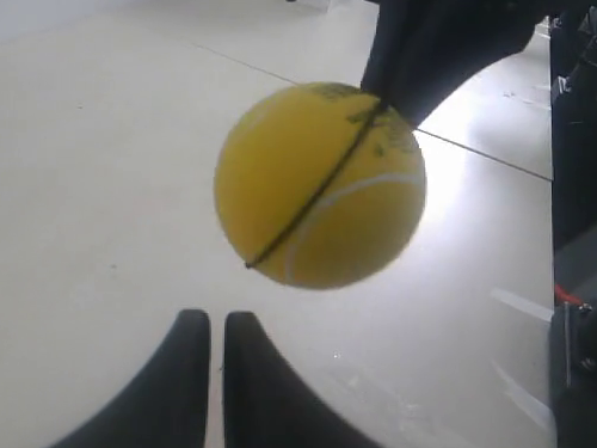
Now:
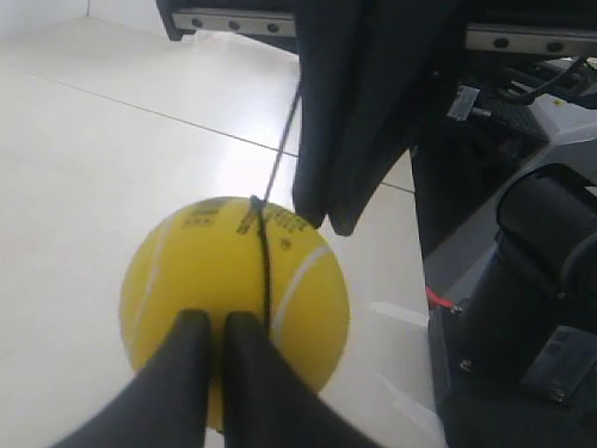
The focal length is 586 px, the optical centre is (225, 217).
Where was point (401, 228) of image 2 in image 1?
[533, 218]
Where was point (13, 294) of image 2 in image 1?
[149, 241]
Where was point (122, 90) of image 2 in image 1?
[254, 55]
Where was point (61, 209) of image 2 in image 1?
[193, 167]
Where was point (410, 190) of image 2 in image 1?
[547, 178]
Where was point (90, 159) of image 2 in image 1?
[221, 122]
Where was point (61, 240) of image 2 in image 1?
[192, 196]
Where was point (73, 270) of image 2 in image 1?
[201, 225]
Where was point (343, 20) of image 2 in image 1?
moved
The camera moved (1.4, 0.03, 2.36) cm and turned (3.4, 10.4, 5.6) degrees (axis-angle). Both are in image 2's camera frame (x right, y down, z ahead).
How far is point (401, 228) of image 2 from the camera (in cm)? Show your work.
Match in image 1: (533, 218)
Lens distortion: small
Without the rotation = (533, 218) rotated by (-3.4, -10.4, -5.6) degrees = (408, 229)
Shift in x = 408 - 401 = 7 px, too small to triangulate
Estimated depth ≈ 70.5 cm
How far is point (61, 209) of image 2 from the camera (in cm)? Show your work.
Match in image 1: (193, 167)
Lens distortion: small
Without the rotation = (193, 167) rotated by (-3.4, -10.4, -5.6) degrees = (81, 210)
Shift in x = 81 - 61 = 20 px
Pixels from centre = 81 - 225 = -144 px
Depth = (focal length · move right - pixels from centre · move ahead) / shift = (586 · 1.4 - (-144) · 2.36) / 20 = (820.4 - (-339.84)) / 20 = 1160.24 / 20 = 58.0 cm
